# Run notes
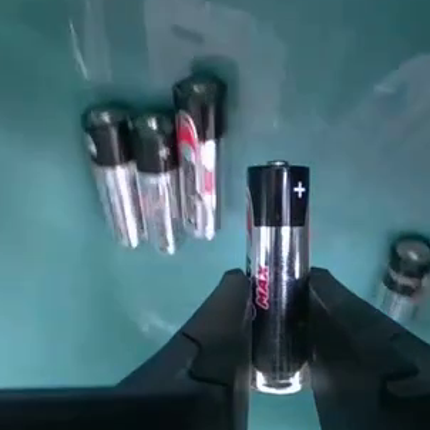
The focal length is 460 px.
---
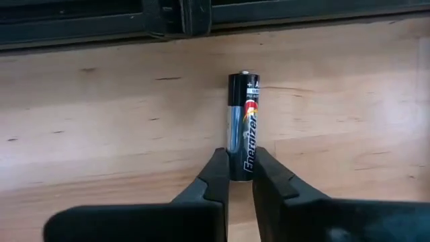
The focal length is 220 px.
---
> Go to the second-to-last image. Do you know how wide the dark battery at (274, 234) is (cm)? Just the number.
1.2
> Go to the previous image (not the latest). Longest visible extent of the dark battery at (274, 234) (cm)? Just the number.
4.8
